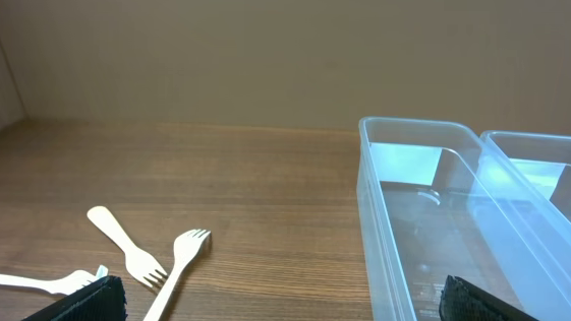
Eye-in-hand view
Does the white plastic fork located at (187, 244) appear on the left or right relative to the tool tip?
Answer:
Left
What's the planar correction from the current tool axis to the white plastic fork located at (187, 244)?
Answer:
3.8 inches left, 5.3 inches down
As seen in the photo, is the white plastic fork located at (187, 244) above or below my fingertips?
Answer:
Above
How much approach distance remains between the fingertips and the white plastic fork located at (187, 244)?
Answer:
Roughly 7.7 inches
